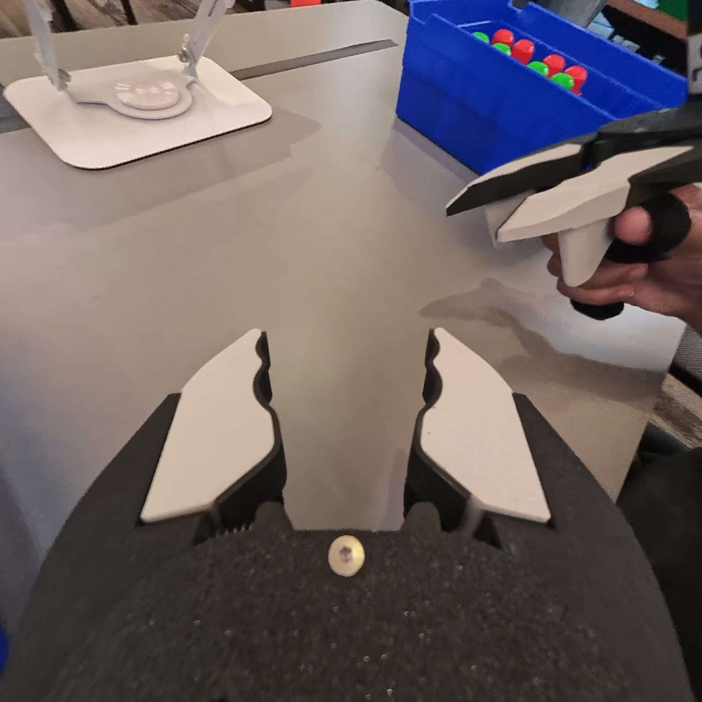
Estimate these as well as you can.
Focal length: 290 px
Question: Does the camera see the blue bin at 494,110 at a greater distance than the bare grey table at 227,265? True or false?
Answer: True

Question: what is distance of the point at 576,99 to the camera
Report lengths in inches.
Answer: Approximately 10.2 inches

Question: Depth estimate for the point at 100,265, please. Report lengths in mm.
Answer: Approximately 226 millimetres

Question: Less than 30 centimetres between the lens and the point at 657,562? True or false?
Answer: True

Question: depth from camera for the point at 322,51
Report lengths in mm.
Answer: Approximately 462 millimetres

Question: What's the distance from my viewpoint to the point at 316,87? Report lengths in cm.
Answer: Approximately 40.4 centimetres

